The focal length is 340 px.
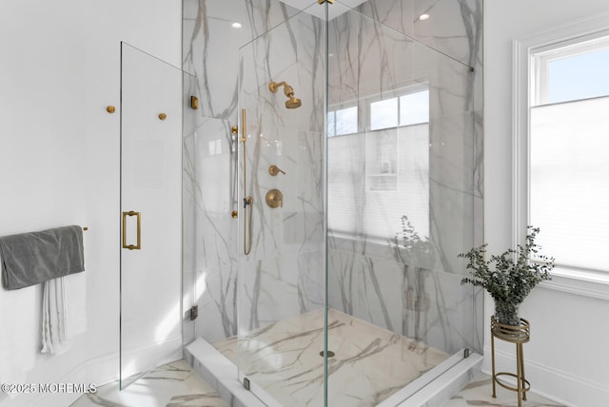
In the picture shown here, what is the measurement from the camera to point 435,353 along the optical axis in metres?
2.06

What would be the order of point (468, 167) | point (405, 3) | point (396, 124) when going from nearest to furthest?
point (396, 124), point (468, 167), point (405, 3)

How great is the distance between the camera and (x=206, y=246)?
8.15ft

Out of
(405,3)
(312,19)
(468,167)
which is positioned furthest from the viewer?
(405,3)

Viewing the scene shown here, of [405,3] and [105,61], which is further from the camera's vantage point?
[405,3]

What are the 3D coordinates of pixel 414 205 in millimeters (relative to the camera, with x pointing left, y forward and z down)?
(-618, 1897, 13)

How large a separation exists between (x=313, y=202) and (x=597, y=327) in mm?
1687

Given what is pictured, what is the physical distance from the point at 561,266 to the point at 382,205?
1152mm

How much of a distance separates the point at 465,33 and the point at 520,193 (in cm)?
113

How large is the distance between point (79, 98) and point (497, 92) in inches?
99.4

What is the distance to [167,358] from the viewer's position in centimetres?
232

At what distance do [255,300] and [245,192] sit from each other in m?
0.59

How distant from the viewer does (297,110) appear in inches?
63.4

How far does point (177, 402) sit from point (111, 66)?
2.02m

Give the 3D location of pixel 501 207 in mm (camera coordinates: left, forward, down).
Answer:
(-1248, 2135, 27)

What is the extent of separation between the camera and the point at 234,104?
2.61m

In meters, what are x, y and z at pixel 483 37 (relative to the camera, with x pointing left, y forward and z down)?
(-1.17, 2.21, -1.09)

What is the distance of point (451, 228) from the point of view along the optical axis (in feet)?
7.04

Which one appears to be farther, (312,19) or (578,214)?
(578,214)

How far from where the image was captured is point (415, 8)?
2545mm

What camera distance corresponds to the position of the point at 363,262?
172 centimetres

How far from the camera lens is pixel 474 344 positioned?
2277 mm
